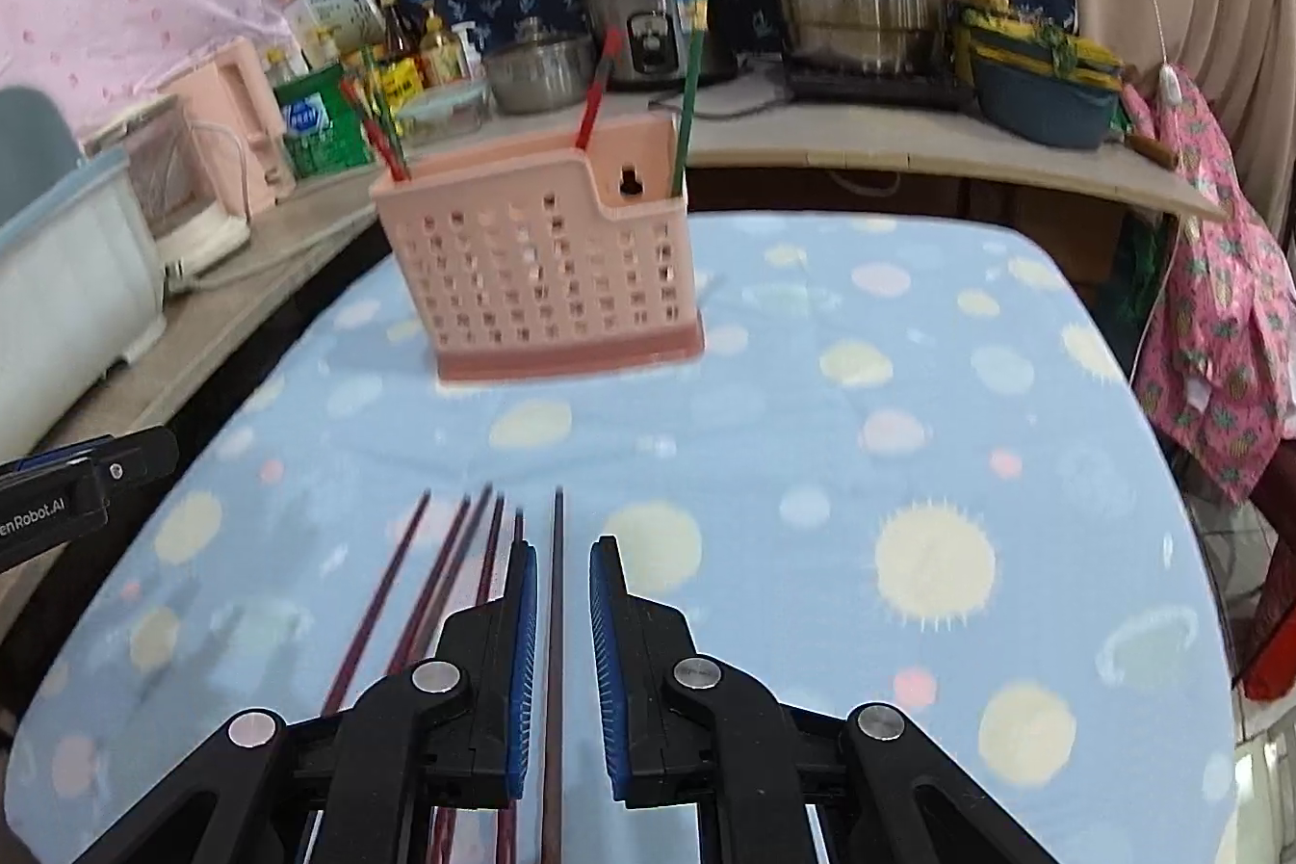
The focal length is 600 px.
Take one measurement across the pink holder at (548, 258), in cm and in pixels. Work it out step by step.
Real size ≈ 16.0 cm
Edges: (518, 135), (555, 376)
Size in pixels = √((555 - 518)² + (376 - 135)²) = 244 px
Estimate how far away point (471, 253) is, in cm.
34.5
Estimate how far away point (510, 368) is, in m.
0.398
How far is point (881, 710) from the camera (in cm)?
6.5
